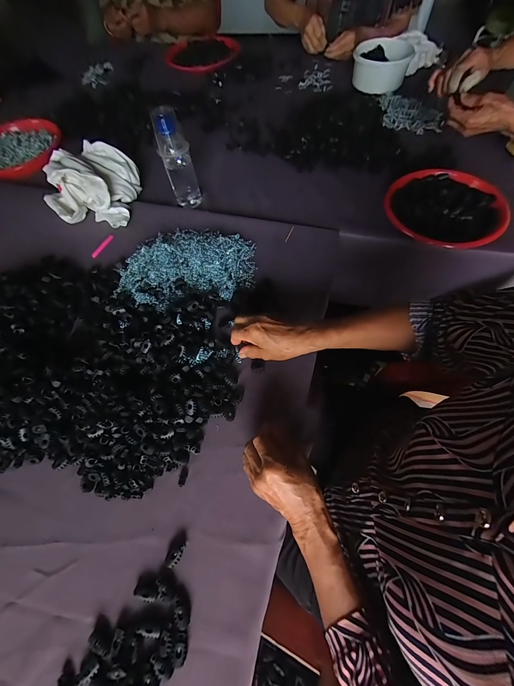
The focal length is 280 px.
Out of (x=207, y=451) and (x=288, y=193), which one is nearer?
(x=207, y=451)

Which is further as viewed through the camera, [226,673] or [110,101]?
[110,101]

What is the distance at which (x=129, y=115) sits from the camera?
0.856 metres

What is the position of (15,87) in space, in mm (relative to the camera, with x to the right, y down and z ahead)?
(-720, -763, 834)

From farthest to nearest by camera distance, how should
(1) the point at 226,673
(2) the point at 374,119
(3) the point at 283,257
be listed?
(2) the point at 374,119
(3) the point at 283,257
(1) the point at 226,673

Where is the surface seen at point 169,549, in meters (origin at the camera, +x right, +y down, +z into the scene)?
(-0.109, 0.259, 0.350)

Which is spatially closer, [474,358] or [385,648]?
[385,648]

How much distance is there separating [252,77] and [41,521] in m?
1.364

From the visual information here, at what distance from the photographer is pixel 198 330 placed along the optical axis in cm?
47.0

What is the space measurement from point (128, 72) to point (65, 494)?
4.238 ft

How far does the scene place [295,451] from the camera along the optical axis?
1.121 ft

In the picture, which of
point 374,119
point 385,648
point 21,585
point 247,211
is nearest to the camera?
point 385,648

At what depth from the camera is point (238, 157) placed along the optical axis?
74.6cm

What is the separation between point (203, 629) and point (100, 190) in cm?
73.9

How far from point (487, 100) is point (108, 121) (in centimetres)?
96.9

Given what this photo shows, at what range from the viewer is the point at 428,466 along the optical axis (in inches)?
9.89

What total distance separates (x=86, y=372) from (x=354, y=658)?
1.531 feet

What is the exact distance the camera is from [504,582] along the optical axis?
16.2cm

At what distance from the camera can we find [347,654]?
0.257m

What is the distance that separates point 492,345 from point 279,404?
0.272 m

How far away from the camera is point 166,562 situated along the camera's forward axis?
34.4 cm

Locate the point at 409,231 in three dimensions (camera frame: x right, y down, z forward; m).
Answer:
(0.306, -0.224, 0.562)

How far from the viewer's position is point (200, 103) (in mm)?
854
